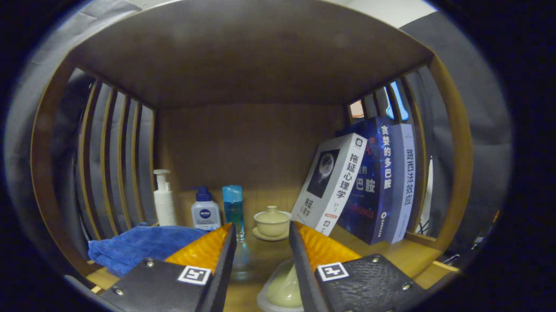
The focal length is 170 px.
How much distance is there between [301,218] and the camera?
0.352 meters

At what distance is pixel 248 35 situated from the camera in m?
0.175

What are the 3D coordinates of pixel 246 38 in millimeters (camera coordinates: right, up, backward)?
(-38, 183, -180)

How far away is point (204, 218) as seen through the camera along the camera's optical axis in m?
0.326

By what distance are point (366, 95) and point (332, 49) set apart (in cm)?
20.6

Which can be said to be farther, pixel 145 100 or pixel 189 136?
pixel 189 136

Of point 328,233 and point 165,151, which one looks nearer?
point 328,233

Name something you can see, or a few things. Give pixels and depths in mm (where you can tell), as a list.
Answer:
- blue cloth [139, 246]: 155 mm
- white pump bottle [164, 199]: 303 mm
- blue cap [203, 195]: 334 mm
- whitish saucer [279, 310]
- wooden countertop [243, 307]
- wooden shelf [247, 50]: 208 mm

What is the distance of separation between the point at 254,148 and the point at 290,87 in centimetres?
19.1

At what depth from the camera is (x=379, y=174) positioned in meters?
0.260

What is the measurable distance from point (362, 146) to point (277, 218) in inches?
8.84

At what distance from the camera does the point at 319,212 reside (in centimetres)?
28.7

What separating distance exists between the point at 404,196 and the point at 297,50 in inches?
12.67

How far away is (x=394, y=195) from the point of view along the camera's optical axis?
0.251 meters

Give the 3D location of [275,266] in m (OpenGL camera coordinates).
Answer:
(0.000, -0.208, -0.232)

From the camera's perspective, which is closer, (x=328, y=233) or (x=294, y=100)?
(x=328, y=233)

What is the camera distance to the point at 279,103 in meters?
0.444

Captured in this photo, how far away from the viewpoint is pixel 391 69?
9.51 inches
